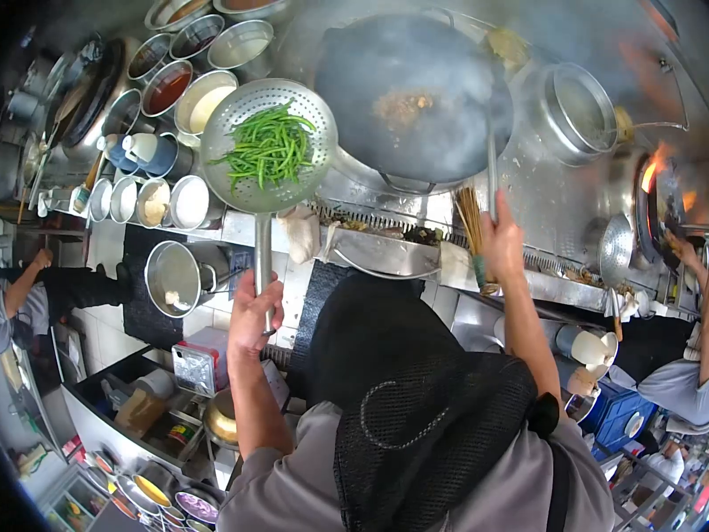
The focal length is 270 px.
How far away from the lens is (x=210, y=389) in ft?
3.617

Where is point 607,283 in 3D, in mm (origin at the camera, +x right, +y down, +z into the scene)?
(950, 70, 695)

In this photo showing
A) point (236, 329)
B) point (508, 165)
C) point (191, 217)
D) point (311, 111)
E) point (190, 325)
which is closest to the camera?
point (236, 329)

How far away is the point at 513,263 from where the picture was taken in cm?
38.5

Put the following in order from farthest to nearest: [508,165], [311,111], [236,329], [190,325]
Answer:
[190,325] > [508,165] > [311,111] > [236,329]

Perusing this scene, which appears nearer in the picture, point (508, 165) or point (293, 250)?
point (293, 250)

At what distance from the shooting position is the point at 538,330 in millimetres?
346

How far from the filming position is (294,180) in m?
0.470

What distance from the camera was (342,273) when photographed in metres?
1.406

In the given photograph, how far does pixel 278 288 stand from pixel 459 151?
17.60 inches

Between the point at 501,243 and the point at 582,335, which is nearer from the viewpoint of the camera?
the point at 501,243

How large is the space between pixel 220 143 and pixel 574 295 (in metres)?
1.028

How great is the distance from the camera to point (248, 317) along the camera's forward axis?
14.52 inches

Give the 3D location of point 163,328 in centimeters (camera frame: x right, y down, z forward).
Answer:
(-124.6, 40.2, 141.9)

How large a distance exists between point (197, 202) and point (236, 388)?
1.368 ft

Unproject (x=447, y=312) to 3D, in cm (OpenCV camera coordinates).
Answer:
(47.7, 23.9, 133.3)

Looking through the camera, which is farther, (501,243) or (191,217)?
(191,217)

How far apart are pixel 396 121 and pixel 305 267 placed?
1.001 m

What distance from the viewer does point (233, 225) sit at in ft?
2.006

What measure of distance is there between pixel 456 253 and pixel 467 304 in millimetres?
689

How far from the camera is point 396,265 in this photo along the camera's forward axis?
2.060ft

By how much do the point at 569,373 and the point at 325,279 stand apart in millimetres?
1170

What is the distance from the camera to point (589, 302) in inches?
26.44
